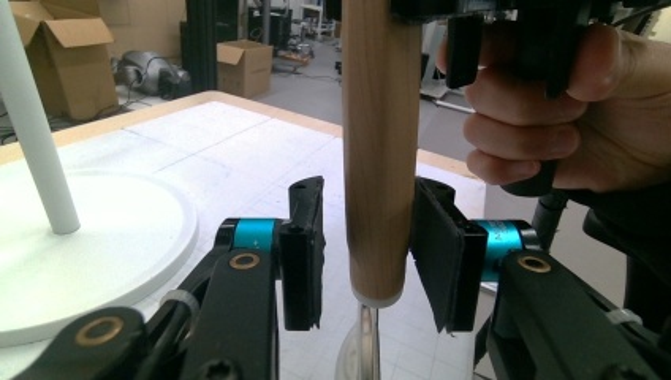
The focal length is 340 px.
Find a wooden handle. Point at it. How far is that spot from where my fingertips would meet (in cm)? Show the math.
Where the fingertips would meet: pixel (367, 208), depth ≈ 11.2 cm
Wooden handle: pixel (380, 41), depth ≈ 7.6 cm
Ahead = object depth − fingertip depth = 7.6 − 11.2 = -3.6 cm
Right of the fingertips ≈ 0.0 cm
Down from the fingertips ≈ -3.9 cm
Straight-line distance = √(ahead² + right² + down²) = √((-3.6)² + 0.0² + (-3.9)²) = 5.3 cm
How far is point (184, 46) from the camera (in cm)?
286.6
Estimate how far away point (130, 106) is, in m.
2.037
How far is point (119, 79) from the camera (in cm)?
211.1
